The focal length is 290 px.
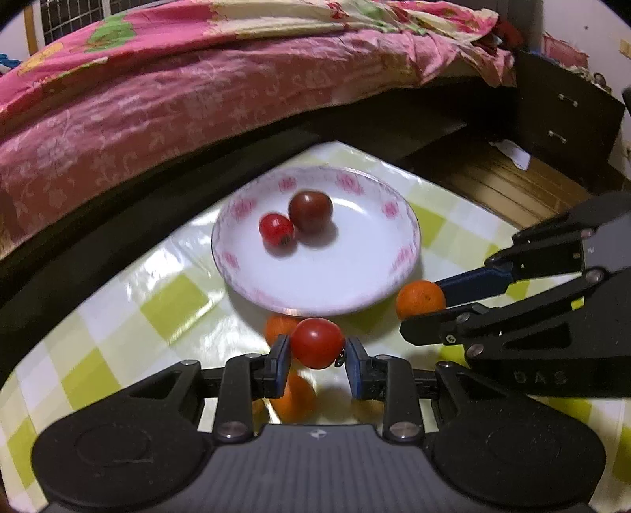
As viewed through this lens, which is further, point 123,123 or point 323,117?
point 323,117

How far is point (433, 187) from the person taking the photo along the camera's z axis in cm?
32.6

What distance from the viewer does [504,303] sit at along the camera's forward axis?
9.09 inches

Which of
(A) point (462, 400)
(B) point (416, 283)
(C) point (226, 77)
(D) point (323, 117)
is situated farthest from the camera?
(D) point (323, 117)

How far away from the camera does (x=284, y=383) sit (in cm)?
11.6

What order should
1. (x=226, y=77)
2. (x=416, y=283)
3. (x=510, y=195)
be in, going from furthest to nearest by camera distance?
(x=510, y=195) → (x=226, y=77) → (x=416, y=283)

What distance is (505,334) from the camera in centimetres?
9.5

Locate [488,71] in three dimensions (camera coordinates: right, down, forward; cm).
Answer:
(55.3, -64.6, 65.5)

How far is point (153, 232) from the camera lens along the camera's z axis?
0.280 metres

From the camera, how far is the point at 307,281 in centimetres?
24.5

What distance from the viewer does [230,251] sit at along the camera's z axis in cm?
24.7

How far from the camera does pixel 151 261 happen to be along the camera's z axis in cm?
26.1

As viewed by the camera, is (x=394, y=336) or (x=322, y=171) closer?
(x=394, y=336)

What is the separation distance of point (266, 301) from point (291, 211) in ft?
0.308

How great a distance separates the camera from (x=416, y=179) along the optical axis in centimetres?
33.6

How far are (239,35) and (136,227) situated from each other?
0.250 metres

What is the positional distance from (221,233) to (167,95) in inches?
6.19

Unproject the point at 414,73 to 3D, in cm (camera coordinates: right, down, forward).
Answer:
(18.1, -36.7, 43.1)

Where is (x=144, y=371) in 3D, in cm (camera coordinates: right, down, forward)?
(-13.7, 7.9, 19.5)

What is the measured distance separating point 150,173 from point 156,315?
148mm

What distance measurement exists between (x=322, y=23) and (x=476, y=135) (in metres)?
1.075

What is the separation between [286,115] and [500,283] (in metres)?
0.309

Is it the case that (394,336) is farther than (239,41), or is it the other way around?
(239,41)
